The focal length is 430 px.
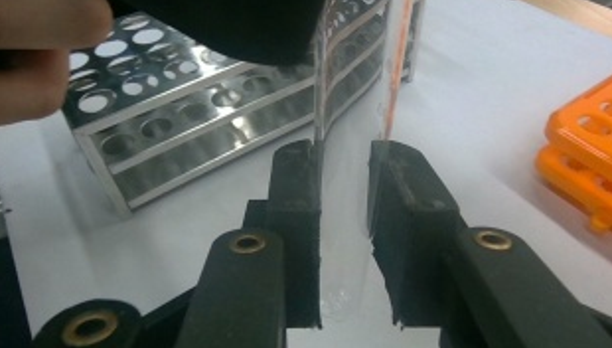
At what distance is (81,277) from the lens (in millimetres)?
235

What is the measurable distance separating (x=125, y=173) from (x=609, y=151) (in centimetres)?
26.6

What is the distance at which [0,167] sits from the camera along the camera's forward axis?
0.981 ft

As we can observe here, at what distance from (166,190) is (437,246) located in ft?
0.722

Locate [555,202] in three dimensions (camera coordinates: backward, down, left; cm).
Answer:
(-25.8, 1.8, -15.2)

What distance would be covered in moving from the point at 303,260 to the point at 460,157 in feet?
0.778

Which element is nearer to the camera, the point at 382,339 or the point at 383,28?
the point at 383,28

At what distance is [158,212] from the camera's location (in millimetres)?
265

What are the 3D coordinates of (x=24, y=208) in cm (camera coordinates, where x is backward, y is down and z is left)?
(-27.2, 2.2, 17.8)

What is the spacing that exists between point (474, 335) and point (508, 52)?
14.52 inches

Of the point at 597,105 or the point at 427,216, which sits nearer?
the point at 427,216

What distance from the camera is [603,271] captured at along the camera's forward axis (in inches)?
8.84

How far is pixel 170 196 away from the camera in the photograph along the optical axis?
0.273 metres

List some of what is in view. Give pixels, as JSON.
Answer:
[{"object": "clear test tube", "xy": [352, 123]}]

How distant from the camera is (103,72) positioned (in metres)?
0.244

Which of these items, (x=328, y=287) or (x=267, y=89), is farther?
(x=267, y=89)

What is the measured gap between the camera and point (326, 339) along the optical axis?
8.10 inches

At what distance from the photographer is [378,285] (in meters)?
0.224
